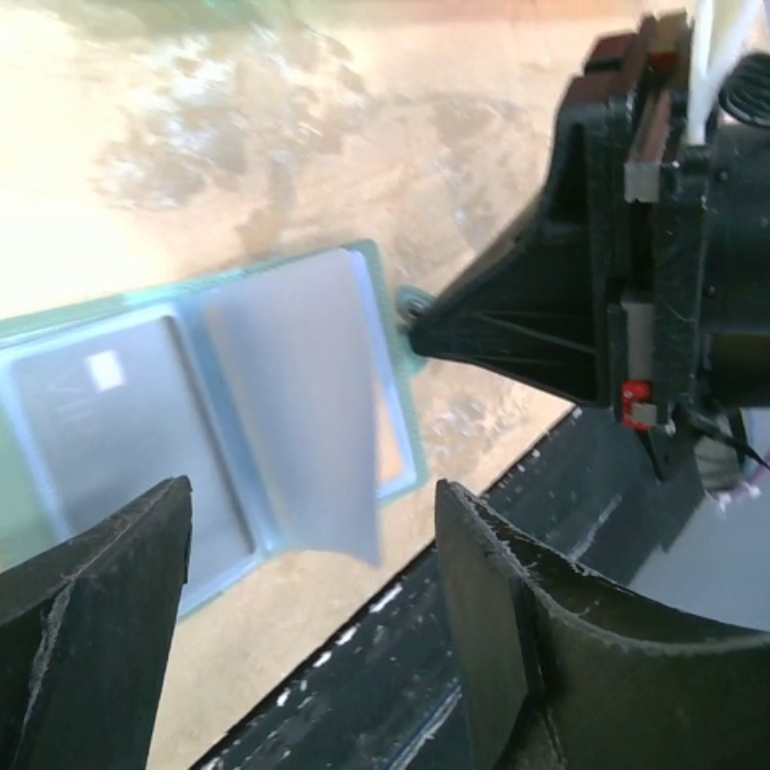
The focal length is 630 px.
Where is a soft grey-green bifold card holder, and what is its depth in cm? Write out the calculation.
Pixel: (255, 384)
Edge pixels: (151, 289), (217, 592)
Apparent size = √((217 − 151)² + (592 − 289)²) = 310 px
Actual size ≈ 10.3 cm
Depth = focal length × actual size ÷ apparent size = 630 × 10.3 ÷ 310 = 20.9 cm
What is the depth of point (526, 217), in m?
0.192
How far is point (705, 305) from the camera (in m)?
0.161
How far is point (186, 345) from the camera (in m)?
0.200
